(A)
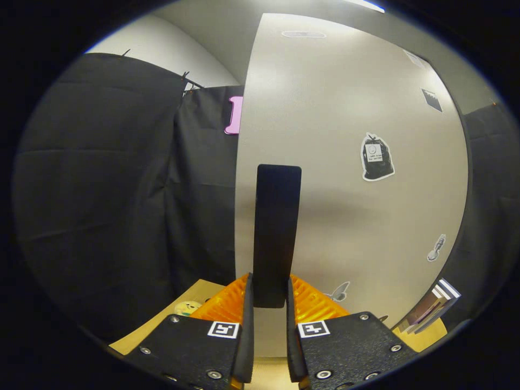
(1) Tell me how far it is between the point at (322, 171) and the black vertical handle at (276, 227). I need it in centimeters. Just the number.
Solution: 8.1
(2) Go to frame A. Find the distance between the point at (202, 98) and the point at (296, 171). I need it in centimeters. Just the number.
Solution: 132.3
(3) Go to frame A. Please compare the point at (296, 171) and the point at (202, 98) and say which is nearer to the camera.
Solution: point at (296, 171)
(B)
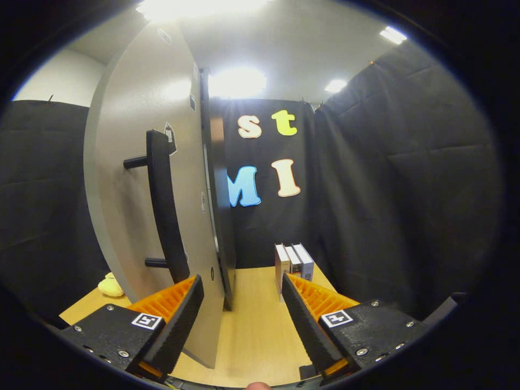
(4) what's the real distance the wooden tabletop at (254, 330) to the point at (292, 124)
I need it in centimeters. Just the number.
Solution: 137.9
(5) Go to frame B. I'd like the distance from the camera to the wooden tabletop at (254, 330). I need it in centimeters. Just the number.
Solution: 38.4
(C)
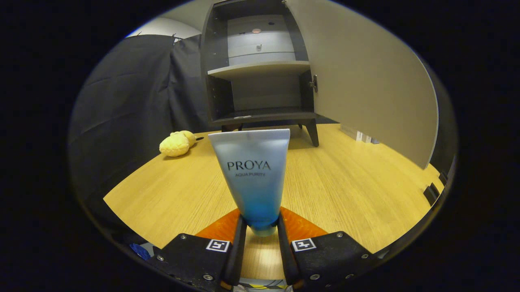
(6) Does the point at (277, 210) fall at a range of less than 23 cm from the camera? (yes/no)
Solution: Yes
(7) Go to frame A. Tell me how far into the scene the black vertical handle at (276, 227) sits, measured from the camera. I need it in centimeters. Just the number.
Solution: 12.3
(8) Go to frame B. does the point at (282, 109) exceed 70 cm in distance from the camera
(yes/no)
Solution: Yes
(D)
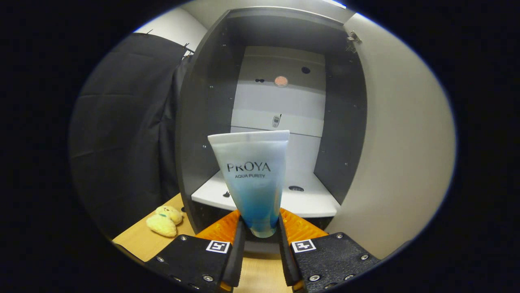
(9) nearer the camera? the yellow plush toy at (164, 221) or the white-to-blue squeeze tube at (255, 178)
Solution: white-to-blue squeeze tube
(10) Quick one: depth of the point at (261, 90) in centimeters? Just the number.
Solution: 43.2
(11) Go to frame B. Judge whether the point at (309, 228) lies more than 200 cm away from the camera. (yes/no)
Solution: No
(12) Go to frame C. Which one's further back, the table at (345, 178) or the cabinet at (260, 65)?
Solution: cabinet
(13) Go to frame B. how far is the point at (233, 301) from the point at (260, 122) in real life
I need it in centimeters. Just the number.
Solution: 124.7
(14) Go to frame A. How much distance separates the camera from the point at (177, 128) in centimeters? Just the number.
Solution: 99.3
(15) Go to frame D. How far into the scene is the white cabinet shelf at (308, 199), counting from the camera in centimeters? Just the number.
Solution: 28.6
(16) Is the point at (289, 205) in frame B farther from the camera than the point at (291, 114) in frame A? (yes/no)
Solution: Yes
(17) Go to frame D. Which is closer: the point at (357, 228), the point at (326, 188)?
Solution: point at (357, 228)
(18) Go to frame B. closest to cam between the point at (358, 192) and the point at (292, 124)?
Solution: point at (358, 192)
